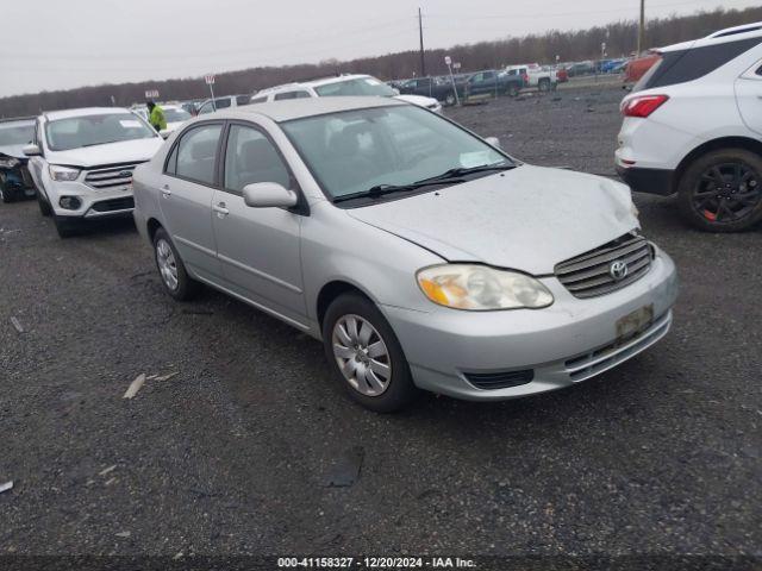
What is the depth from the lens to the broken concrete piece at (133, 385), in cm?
414.8
